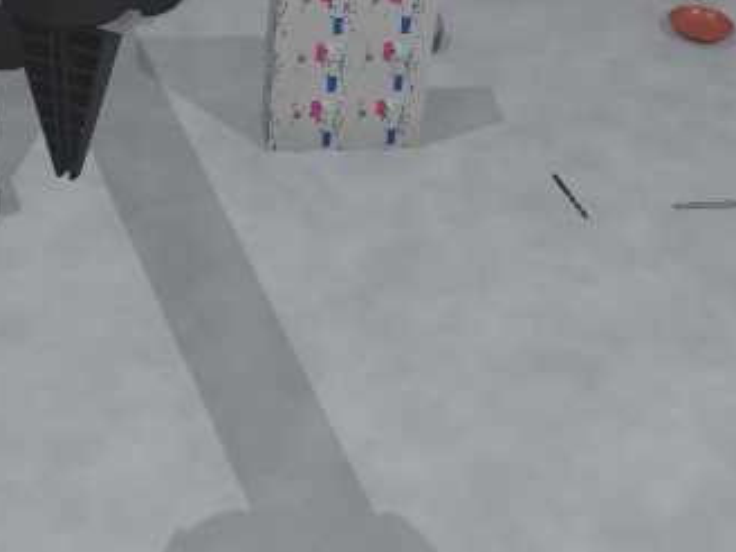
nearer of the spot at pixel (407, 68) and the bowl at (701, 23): spot at pixel (407, 68)
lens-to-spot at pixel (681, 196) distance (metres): 1.58
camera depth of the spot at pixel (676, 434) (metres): 1.33
